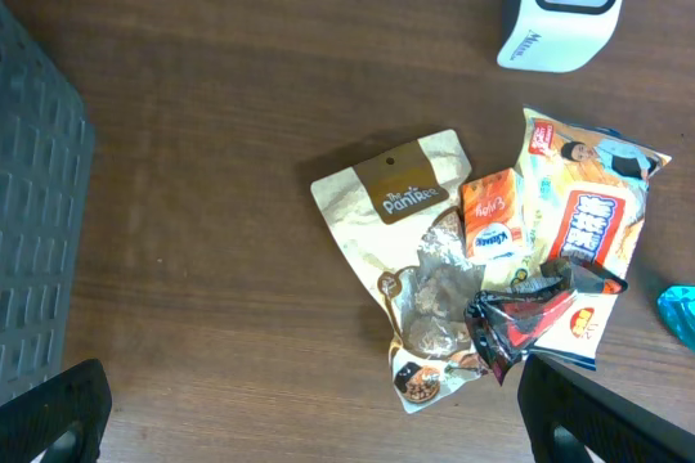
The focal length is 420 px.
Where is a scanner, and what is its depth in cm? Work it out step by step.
Pixel: (555, 31)
Endpoints: (503, 36), (611, 36)
Size in the image = 611 − 503 = 108 px
Actual size ≈ 9.3 cm
Distance = focal length × actual size ÷ size in the image = 420 × 9.3 ÷ 108 = 36.2 cm
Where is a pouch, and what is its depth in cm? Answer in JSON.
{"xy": [400, 220], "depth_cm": 36.4}
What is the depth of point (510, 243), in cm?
34.4
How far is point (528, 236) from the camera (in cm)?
35.2
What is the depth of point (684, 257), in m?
0.413
